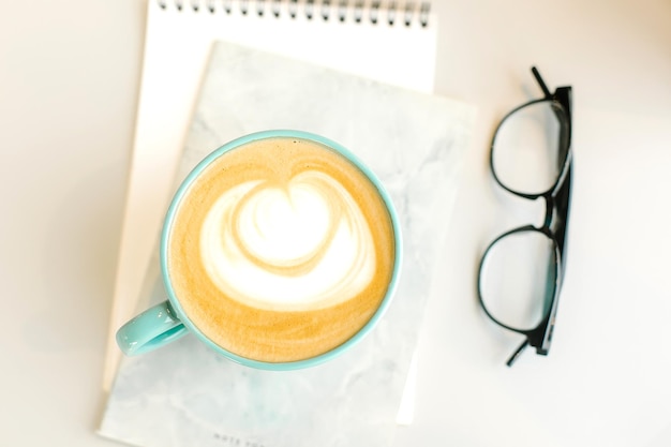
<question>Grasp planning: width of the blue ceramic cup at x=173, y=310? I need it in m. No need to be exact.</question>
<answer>0.10 m.</answer>
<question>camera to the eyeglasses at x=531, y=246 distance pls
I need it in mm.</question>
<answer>515 mm.</answer>
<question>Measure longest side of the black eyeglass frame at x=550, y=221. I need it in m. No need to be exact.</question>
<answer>0.15 m.</answer>
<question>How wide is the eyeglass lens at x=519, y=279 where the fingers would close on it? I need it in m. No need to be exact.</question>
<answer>0.05 m.</answer>
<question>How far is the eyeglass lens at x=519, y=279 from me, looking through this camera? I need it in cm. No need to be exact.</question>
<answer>51 cm.</answer>
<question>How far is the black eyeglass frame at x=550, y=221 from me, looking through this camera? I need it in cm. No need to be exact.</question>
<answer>51 cm.</answer>
